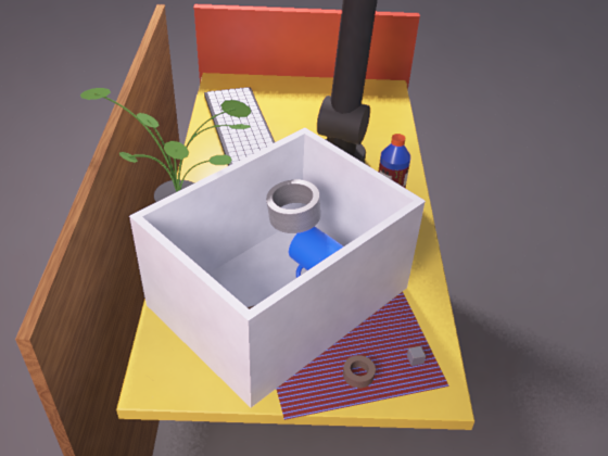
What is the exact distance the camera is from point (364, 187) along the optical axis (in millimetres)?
1219

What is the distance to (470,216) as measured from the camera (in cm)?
261.6

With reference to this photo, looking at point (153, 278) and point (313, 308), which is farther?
point (153, 278)

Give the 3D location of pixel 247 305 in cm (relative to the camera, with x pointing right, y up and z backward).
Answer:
(-10.7, -14.6, -123.1)

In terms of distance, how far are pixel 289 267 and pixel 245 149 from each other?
1.306 feet

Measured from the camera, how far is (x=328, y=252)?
1168 mm

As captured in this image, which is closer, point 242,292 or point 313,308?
point 313,308

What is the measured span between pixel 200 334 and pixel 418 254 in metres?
0.503

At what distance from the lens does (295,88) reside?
6.027 feet

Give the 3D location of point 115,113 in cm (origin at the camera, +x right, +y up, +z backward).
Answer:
(-39.1, 23.8, -136.8)

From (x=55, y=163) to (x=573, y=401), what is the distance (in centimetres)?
217.8

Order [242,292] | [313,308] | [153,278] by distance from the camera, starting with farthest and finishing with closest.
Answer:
[242,292], [153,278], [313,308]

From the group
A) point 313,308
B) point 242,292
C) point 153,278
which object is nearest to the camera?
point 313,308

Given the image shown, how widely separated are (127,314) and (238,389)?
50.1cm

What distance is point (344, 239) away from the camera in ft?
4.396

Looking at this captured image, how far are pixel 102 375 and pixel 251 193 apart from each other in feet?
1.529

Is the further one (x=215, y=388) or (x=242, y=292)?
(x=242, y=292)

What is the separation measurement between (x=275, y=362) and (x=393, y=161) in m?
0.559

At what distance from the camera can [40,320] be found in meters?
0.965

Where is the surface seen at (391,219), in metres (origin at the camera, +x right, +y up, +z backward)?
(0.146, 0.014, -1.097)

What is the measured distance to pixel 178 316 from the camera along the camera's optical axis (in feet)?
3.695

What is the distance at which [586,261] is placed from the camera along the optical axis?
2.449 m

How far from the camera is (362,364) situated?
113.0cm
